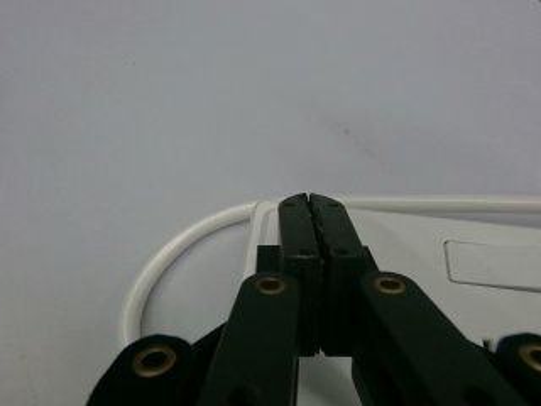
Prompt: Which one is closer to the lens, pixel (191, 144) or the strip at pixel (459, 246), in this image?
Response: the strip at pixel (459, 246)

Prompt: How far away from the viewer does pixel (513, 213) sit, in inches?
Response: 5.1 inches

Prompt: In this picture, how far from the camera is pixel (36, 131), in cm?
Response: 18.5 centimeters

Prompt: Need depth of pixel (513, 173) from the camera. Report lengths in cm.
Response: 15.9 centimeters

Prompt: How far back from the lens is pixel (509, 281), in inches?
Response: 4.2 inches

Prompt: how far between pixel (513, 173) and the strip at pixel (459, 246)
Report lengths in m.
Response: 0.072 meters

